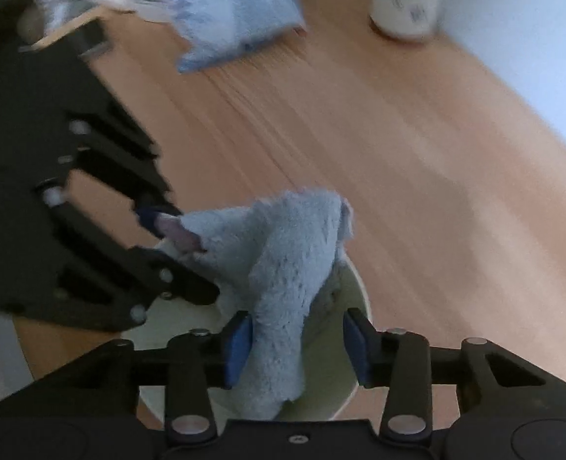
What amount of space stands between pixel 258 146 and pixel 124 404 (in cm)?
24.5

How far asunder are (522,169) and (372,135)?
0.140 m

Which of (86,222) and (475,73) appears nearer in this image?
(86,222)

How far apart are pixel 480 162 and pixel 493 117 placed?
61 mm

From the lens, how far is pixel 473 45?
30.7 cm

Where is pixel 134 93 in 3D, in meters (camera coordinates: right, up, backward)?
(-0.147, 0.134, -0.315)

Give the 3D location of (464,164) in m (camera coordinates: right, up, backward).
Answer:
(0.149, 0.054, -0.267)

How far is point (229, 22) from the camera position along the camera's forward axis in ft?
0.937

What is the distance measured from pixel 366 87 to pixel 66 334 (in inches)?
12.91

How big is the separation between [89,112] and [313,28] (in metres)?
0.278

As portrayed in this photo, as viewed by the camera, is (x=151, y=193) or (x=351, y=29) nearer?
(x=151, y=193)

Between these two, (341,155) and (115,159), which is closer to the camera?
(115,159)

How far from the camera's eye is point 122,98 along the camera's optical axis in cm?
31.4

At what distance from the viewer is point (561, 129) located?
0.872ft

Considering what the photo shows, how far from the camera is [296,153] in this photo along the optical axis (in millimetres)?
278

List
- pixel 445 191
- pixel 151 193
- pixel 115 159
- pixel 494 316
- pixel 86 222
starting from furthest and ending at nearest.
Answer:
pixel 445 191 > pixel 494 316 > pixel 151 193 > pixel 115 159 > pixel 86 222

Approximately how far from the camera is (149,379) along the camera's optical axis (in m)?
0.080

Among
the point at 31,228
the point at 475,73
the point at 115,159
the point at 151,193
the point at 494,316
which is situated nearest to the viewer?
the point at 31,228

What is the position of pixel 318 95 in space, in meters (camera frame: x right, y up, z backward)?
(0.030, 0.118, -0.299)

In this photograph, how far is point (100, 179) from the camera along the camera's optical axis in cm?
15.6

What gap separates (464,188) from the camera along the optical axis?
0.848ft

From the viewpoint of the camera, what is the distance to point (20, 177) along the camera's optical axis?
0.098m

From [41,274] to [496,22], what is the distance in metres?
0.396
